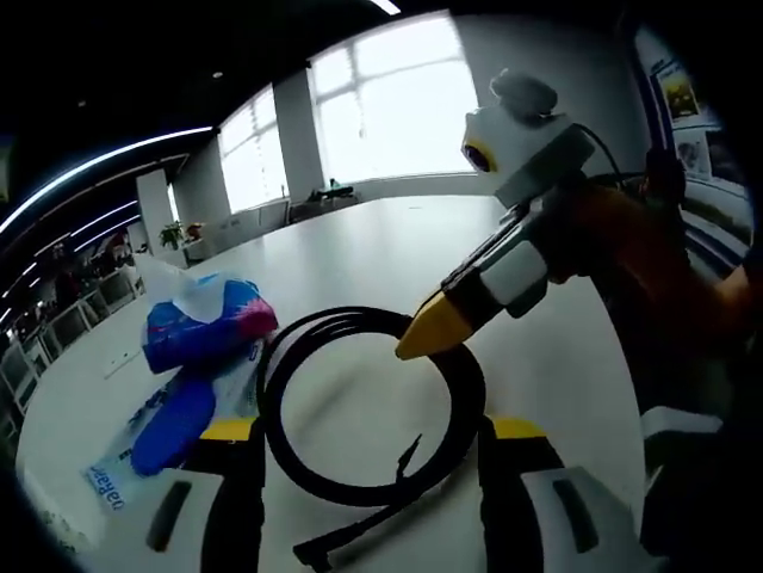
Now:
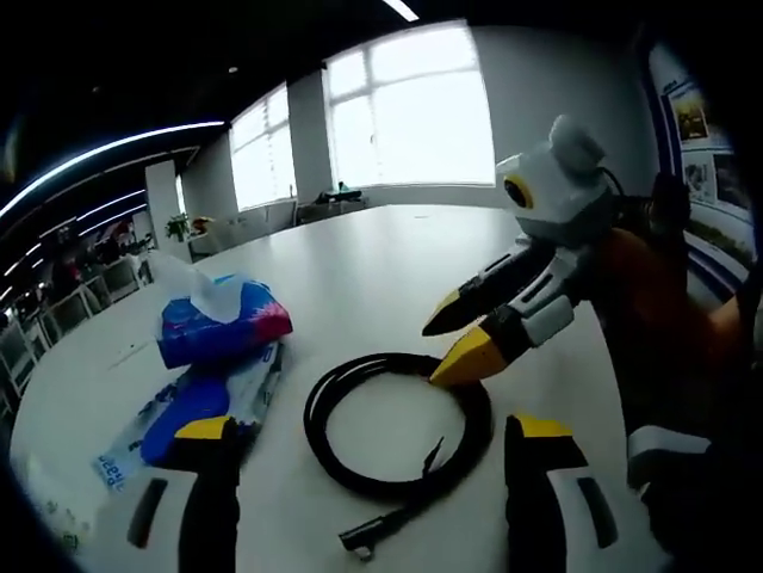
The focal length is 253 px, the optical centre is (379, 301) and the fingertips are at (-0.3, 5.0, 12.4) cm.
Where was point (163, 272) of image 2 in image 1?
[148, 276]
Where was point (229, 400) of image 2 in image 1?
[215, 401]
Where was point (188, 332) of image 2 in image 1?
[172, 334]
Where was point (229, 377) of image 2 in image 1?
[215, 378]
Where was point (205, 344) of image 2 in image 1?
[189, 345]
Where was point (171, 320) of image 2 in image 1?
[156, 324]
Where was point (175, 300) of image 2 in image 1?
[160, 303]
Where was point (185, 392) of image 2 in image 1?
[174, 396]
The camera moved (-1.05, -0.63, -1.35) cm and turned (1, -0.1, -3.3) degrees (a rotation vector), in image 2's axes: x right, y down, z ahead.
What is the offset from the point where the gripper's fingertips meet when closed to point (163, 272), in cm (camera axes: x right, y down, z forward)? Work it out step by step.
In image 1: (148, 276)
Lens distortion: too large to triangulate
Depth ≈ 18.1 cm
Right of the camera ≈ -21.4 cm
Down from the camera ≈ -2.9 cm
Offset = (right, down, depth) − fingertips = (-21.4, -2.9, 18.1) − (-0.3, 5.0, 12.4) = (-21.1, -7.9, 5.7) cm
Between the fingers? no
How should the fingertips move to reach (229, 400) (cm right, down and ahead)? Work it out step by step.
In image 1: (215, 401)
Lens distortion: too large to triangulate
Depth ≈ 17.0 cm
Right of the camera ≈ -12.4 cm
Down from the camera ≈ 8.2 cm
Offset = (right, down, depth) − fingertips = (-12.4, 8.2, 17.0) − (-0.3, 5.0, 12.4) = (-12.1, 3.2, 4.6) cm
Between the fingers? no
